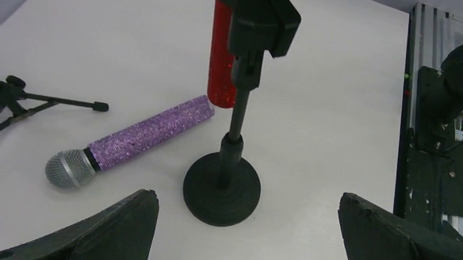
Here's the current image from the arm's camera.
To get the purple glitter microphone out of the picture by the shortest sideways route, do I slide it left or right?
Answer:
left
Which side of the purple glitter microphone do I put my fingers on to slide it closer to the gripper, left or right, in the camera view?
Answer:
left
